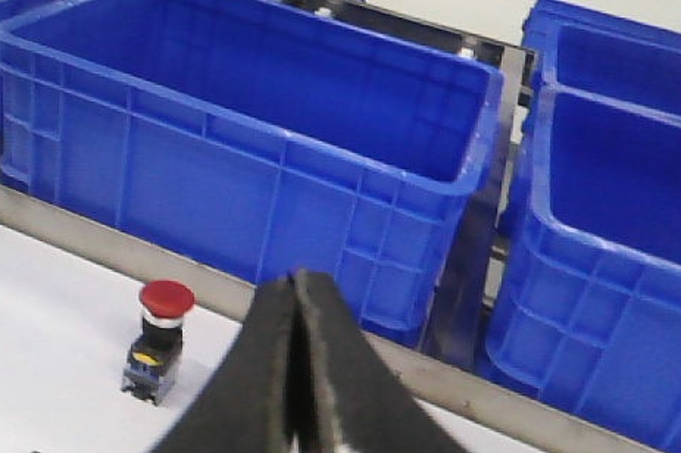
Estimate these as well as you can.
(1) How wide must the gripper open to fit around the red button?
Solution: about 3.7cm
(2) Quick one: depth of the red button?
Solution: about 49.5cm
